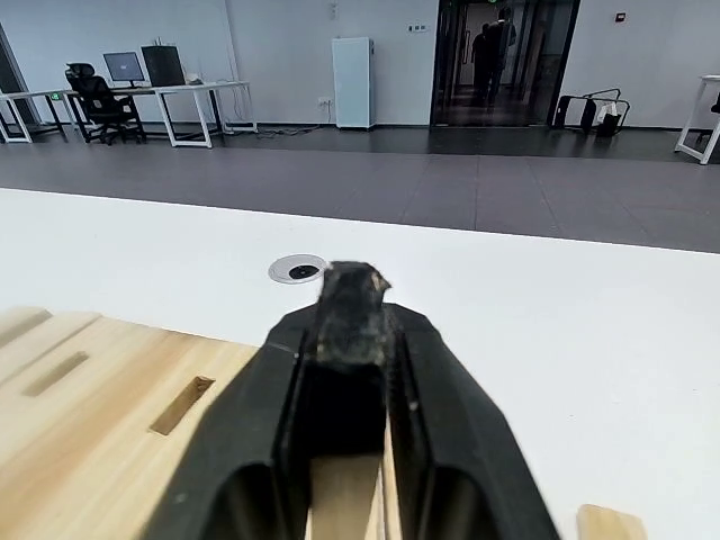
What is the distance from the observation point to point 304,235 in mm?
404

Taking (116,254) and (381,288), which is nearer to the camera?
(381,288)

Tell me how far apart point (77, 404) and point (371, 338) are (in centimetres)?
18.9

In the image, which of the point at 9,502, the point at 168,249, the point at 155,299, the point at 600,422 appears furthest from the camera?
the point at 168,249

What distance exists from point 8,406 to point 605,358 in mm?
353

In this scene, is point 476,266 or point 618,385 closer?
point 618,385

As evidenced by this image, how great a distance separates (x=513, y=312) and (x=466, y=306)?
3.6 cm

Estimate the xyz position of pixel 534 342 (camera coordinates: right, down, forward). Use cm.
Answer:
(12.4, 3.7, 24.1)

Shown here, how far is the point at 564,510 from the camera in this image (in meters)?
0.15

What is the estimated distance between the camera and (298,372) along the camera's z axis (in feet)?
0.22

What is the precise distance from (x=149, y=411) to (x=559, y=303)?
11.57 inches

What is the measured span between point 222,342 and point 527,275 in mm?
267

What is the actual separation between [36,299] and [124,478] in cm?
25.8

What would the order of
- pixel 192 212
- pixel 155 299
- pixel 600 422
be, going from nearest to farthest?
pixel 600 422 < pixel 155 299 < pixel 192 212

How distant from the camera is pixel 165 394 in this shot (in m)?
0.18

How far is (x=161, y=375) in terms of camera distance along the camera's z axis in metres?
0.19

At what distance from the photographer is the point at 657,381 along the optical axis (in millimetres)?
211

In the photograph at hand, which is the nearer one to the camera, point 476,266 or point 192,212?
point 476,266

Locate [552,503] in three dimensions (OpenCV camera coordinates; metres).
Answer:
(0.086, 0.095, 0.151)

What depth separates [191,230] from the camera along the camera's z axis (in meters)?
0.42

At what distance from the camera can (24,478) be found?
5.61 inches

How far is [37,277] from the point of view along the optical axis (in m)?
0.34

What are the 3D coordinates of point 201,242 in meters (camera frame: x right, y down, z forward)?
(-0.181, -0.054, 0.395)
